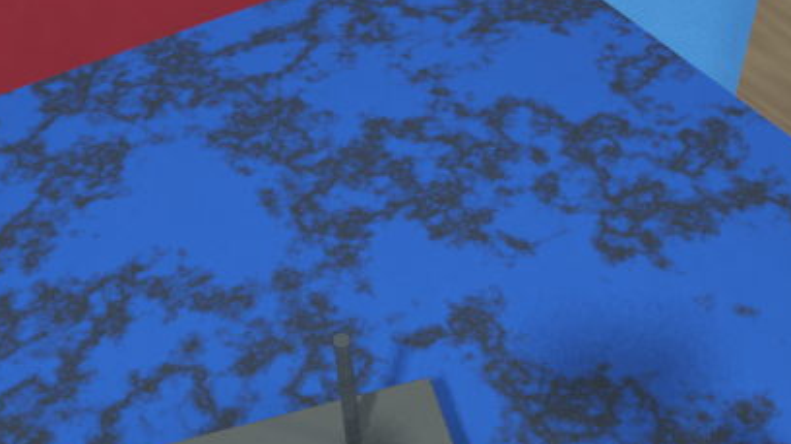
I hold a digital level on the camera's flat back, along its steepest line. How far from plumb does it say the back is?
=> 46°
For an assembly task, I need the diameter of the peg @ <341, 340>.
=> 0.4 cm
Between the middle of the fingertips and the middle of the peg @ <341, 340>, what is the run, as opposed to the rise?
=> 10.1 cm
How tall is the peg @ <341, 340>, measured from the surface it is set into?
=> 4.9 cm
